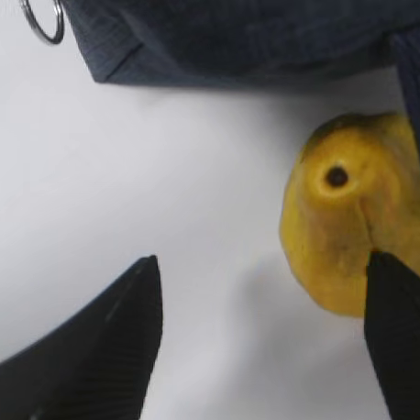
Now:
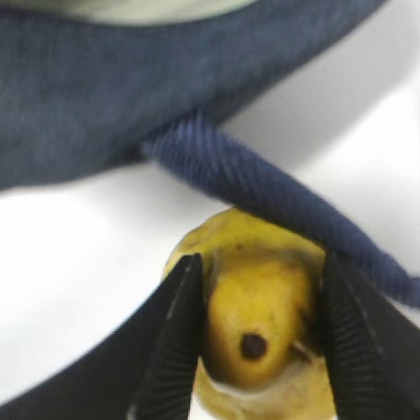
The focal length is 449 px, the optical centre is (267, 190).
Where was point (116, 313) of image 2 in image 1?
[260, 251]
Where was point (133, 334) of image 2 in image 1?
on the gripper
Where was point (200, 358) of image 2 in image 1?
on the gripper
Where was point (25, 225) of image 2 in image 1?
[181, 157]
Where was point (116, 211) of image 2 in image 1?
[266, 155]
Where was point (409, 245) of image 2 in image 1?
out of view
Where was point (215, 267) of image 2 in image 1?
moved
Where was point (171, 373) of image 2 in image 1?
on the gripper
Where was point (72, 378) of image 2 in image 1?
on the gripper
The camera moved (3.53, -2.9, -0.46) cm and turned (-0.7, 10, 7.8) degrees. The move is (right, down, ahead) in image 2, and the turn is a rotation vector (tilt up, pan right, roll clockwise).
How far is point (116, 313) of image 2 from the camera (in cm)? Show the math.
Match in image 1: (260, 251)
Lens distortion: small
Corrected for the turn = (260, 251) rotated by (0.7, -10, -7.8) degrees = (189, 252)
Disparity in x = 189 - 116 = 73 px
Pixels from centre = 189 - 267 = -78 px
Depth = (focal length * move right - pixels from centre * move ahead) / disparity = (449 * 3.53 - (-78) * (-0.46)) / 73 = (1584.97 - 35.88) / 73 = 1549.09 / 73 = 21.2 cm
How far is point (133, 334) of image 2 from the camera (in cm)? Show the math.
Match in image 1: it moves with the camera, so can't triangulate
Depth by eye ~ 8.0 cm
